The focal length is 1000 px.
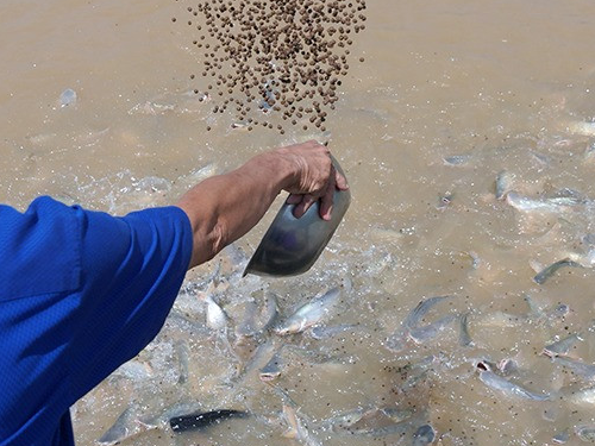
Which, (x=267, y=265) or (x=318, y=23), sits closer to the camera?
(x=267, y=265)

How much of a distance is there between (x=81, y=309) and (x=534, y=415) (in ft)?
8.72

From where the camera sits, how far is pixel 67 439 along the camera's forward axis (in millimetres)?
1787

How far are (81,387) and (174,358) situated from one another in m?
2.55

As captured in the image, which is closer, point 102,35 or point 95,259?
point 95,259

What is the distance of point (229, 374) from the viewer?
4.10 m

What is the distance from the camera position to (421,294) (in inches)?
176

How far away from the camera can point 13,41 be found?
6651 millimetres

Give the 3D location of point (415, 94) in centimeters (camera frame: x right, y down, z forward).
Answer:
(69, -75, 588)

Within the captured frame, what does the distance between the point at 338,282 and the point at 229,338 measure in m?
0.61

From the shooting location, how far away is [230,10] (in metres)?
4.76

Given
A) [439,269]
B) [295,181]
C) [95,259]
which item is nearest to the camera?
[95,259]

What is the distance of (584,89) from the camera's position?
5860mm

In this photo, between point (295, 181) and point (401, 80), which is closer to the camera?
point (295, 181)

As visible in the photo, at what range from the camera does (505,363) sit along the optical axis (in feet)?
13.3

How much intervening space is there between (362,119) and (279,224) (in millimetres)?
2873

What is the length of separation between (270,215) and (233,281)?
1.68ft

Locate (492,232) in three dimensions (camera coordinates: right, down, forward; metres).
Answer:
(0.92, 0.05, 4.83)

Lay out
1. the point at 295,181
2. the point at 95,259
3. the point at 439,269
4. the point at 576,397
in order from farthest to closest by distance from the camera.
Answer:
1. the point at 439,269
2. the point at 576,397
3. the point at 295,181
4. the point at 95,259

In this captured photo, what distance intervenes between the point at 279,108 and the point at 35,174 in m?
1.42

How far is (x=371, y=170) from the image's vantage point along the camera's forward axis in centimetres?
529

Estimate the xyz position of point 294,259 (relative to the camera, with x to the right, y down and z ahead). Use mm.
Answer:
(-10, 110, 2980)

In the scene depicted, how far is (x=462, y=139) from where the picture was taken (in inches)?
215
